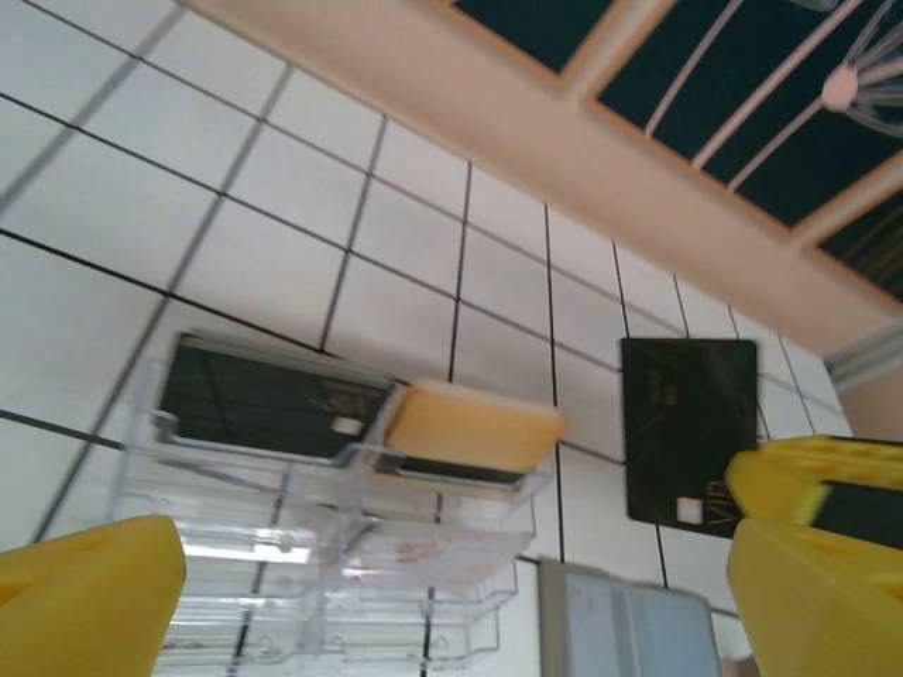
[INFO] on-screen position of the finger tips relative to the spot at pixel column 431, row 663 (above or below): above
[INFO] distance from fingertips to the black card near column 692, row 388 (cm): 16.1
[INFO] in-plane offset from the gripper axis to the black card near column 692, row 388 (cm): right by 9.5, then down by 4.3
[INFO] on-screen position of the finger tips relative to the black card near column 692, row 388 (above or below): below
